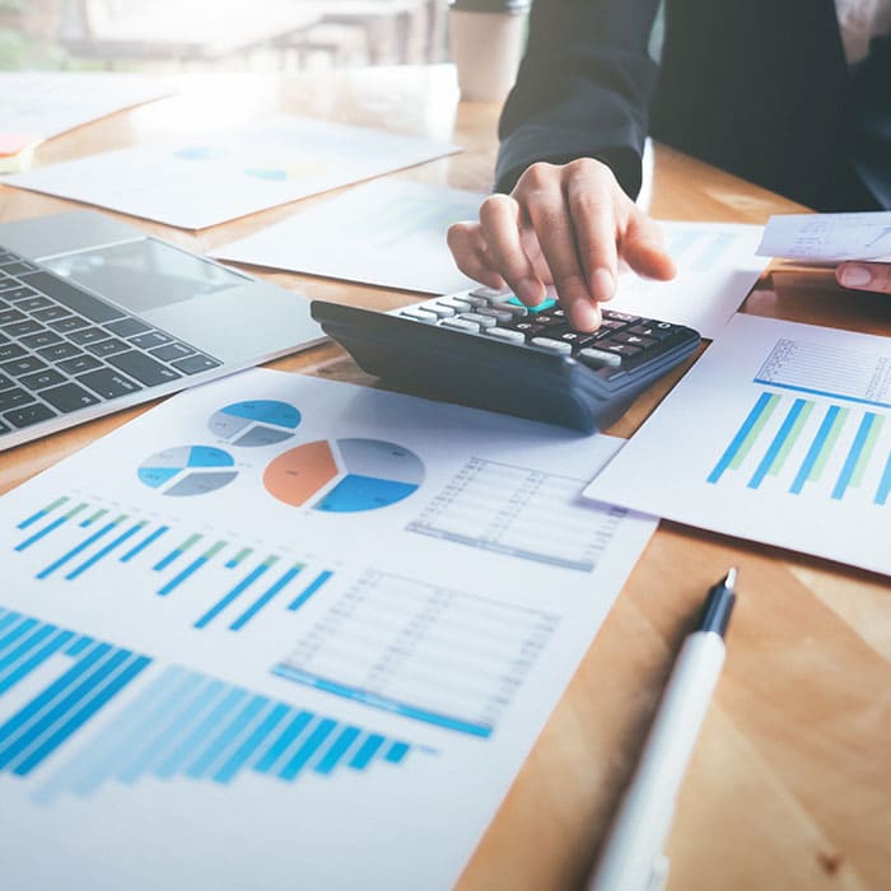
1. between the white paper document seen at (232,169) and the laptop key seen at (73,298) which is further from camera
The white paper document.
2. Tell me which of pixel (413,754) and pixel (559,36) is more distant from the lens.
Pixel (559,36).
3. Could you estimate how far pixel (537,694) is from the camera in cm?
About 42.7 centimetres.
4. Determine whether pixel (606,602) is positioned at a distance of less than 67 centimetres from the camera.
Yep.
